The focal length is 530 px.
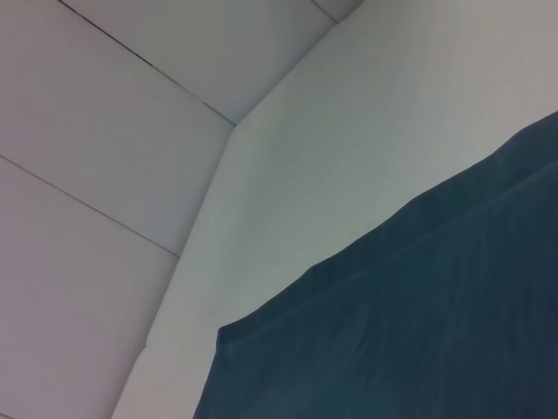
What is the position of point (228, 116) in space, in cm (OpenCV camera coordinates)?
(-13.8, -23.5, 131.4)

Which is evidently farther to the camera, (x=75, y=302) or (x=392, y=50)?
(x=75, y=302)

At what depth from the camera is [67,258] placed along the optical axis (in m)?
0.961

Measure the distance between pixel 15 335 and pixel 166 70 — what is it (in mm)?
648

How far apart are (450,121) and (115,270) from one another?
721 mm

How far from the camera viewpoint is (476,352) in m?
0.332

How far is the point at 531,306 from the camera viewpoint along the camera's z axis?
316 mm

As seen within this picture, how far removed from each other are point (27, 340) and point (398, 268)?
2.265 ft

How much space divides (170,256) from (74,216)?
0.202 m

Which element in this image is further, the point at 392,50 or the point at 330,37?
the point at 330,37

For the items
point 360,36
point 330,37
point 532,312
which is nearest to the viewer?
point 532,312

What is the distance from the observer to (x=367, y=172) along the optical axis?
1.938ft

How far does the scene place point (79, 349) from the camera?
91.5 centimetres

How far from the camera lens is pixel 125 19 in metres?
1.115

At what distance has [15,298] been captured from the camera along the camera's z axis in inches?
34.84

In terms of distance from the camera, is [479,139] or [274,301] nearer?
[479,139]

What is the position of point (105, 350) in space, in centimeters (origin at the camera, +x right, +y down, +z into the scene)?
(-31.7, 24.6, 94.0)

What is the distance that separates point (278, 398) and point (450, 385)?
0.199 meters

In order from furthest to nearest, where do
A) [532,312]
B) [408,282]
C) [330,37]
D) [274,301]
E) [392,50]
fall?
[330,37] → [392,50] → [274,301] → [408,282] → [532,312]

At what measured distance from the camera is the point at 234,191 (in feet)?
3.335

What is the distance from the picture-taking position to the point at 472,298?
0.360m

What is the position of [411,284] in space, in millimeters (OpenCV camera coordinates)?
(101, 58, 420)

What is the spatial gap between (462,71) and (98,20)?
856 mm
